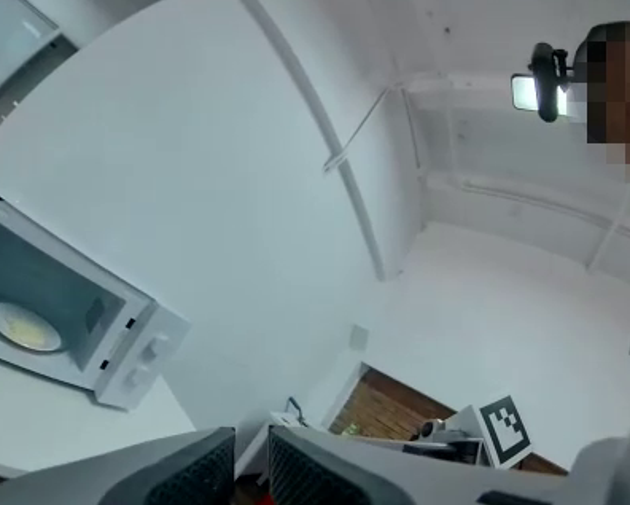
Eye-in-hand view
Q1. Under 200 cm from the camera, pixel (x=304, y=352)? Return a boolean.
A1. true

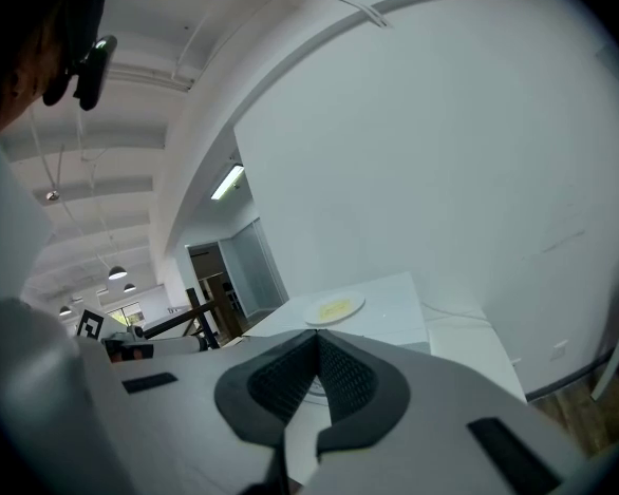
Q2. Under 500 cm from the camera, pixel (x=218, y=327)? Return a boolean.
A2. true

